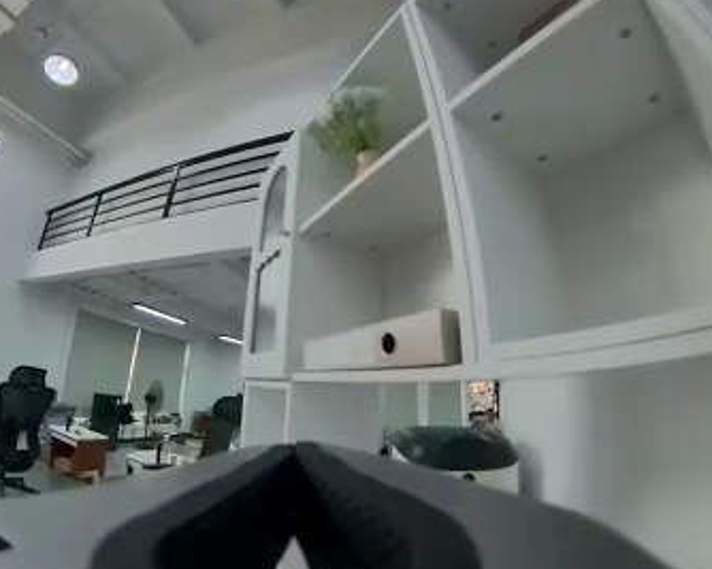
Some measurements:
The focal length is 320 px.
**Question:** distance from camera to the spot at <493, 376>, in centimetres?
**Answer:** 28.6 cm.

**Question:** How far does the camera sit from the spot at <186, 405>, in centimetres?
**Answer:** 563.3 cm.

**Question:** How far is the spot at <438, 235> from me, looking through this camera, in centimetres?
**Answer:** 69.6 cm.

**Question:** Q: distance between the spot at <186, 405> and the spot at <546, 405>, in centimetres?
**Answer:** 638.3 cm.

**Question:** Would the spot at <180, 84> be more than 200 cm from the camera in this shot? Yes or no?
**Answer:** Yes.

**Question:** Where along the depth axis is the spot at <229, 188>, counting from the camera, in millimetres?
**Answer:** 2990 mm.

